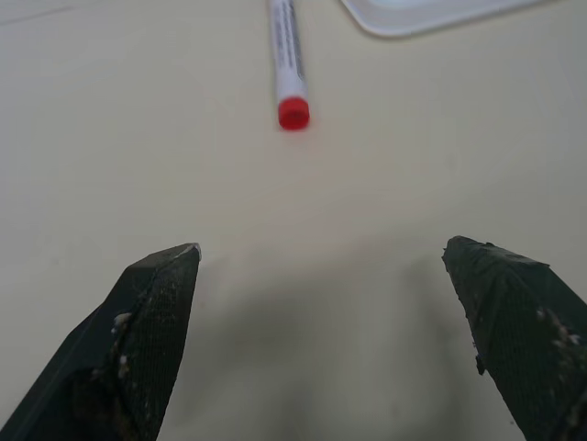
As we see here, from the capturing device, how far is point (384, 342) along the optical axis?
4.51 inches

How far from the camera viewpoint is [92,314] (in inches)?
2.67

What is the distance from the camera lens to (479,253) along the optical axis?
8.6cm

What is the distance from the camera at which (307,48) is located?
190mm

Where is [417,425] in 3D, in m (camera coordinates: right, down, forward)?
(0.035, 0.058, 0.102)

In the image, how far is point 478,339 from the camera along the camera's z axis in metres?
0.085

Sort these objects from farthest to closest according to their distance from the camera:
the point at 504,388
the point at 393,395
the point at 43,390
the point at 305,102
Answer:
the point at 305,102 → the point at 393,395 → the point at 504,388 → the point at 43,390

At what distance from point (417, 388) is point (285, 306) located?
0.047 m

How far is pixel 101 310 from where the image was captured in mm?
67

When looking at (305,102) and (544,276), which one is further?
(305,102)

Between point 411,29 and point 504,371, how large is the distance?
0.570 ft

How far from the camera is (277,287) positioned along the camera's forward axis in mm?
127

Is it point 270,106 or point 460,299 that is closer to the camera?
point 460,299

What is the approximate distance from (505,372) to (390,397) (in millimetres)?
42

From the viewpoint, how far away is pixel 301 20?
0.658ft

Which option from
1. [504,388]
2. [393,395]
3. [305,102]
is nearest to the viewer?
[504,388]

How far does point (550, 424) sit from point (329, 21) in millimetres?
201

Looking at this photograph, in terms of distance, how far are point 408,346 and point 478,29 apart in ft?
0.539

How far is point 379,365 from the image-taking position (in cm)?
11.2

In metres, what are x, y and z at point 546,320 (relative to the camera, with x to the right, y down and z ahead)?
(0.044, 0.017, 0.063)

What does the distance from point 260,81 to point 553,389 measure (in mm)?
167

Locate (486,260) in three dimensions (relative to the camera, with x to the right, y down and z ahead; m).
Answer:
(0.044, 0.009, 0.082)

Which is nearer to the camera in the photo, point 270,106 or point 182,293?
point 182,293
